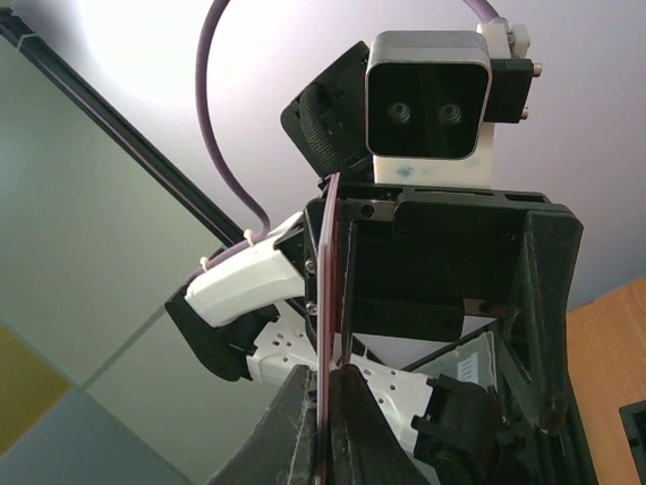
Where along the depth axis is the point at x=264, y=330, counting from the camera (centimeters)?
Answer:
50.1 cm
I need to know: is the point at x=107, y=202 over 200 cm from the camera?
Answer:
No
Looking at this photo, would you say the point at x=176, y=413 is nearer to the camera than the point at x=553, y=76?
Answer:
No
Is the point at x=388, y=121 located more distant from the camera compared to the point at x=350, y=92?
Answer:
No
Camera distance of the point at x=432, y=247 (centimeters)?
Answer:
18.6 cm
